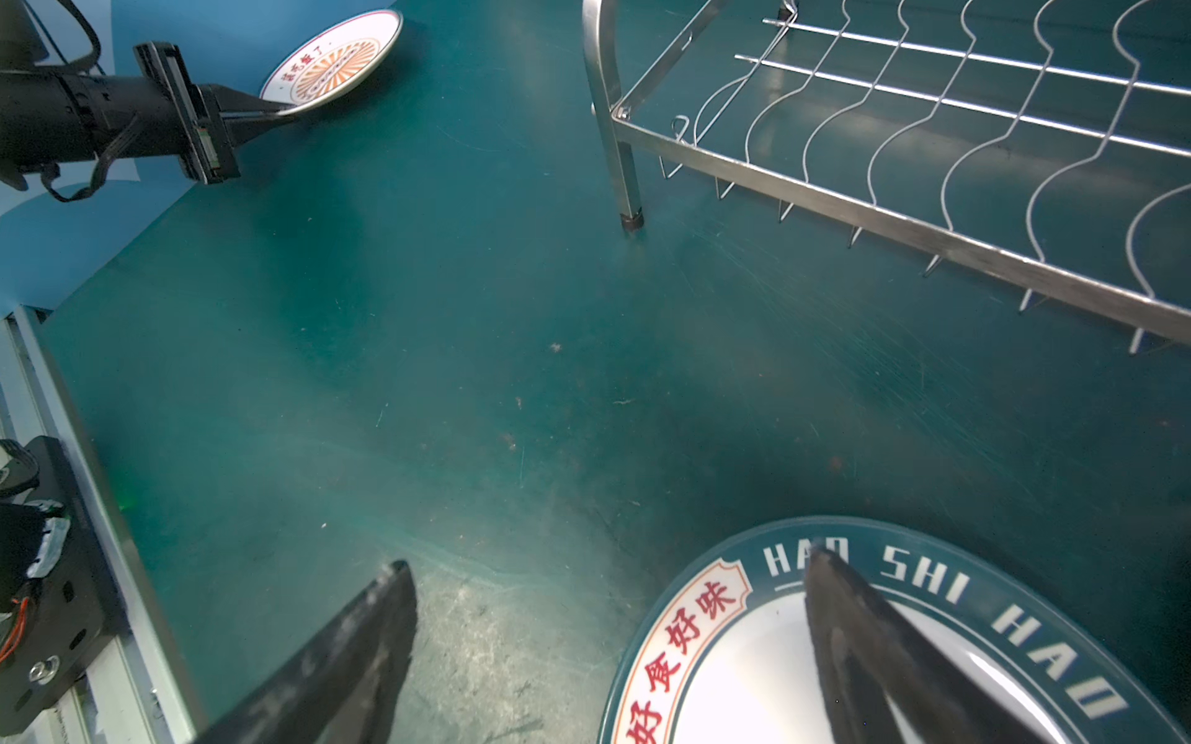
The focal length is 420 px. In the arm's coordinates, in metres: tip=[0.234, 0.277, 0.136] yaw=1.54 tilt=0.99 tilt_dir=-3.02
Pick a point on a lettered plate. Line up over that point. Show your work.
Lettered plate: pixel (741, 676)
Going straight down, the gripper lands at: (655, 596)
Offset right in the image ≈ 0.036 m
Offset up in the image ≈ -0.029 m
Image right, in the arm's axes = (cos(yaw), sin(yaw)) = (cos(1.54), sin(1.54)) = (0.031, 1.000)
Image up, in the arm's axes = (-sin(yaw), cos(yaw)) = (-1.000, 0.031)
Move = offset right · image right + offset up · image up = 0.036 · (0.031, 1.000) + (-0.029) · (-1.000, 0.031) = (0.030, 0.035) m
New position = tip + move = (0.234, 0.277) + (0.030, 0.035) = (0.264, 0.312) m
Distance to move = √(0.030² + 0.035²) = 0.046 m
Lined up to begin with (within 0.02 m)? 0.046 ≥ 0.02, so no
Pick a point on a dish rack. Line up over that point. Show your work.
Dish rack: pixel (901, 222)
Going straight down, the gripper lands at: (655, 596)
Offset right in the image ≈ 0.113 m
Offset up in the image ≈ 0.123 m
Image right, in the arm's axes = (cos(yaw), sin(yaw)) = (cos(1.54), sin(1.54)) = (0.031, 1.000)
Image up, in the arm's axes = (-sin(yaw), cos(yaw)) = (-1.000, 0.031)
Move = offset right · image right + offset up · image up = 0.113 · (0.031, 1.000) + 0.123 · (-1.000, 0.031) = (-0.119, 0.117) m
New position = tip + move = (0.234, 0.277) + (-0.119, 0.117) = (0.115, 0.394) m
Distance to move = √((-0.119)² + 0.117²) = 0.167 m
Lined up to begin with (within 0.02 m)? 0.167 ≥ 0.02, so no
